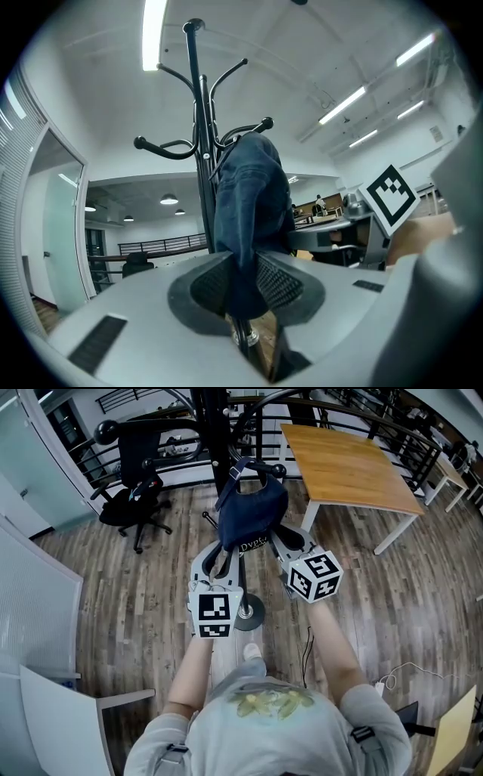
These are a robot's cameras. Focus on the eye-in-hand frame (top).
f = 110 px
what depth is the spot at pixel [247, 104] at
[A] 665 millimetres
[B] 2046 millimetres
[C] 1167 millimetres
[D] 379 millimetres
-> [B] 2046 millimetres
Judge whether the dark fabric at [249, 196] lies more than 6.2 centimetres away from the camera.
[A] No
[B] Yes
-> [B] Yes
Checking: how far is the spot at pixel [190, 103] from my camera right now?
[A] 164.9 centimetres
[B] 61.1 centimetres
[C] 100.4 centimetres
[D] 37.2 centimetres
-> [A] 164.9 centimetres
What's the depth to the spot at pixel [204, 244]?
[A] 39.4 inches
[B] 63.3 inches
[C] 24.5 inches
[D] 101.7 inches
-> [B] 63.3 inches
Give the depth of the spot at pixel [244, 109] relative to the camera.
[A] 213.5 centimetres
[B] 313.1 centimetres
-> [A] 213.5 centimetres
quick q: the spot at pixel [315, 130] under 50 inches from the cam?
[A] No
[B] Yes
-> [A] No
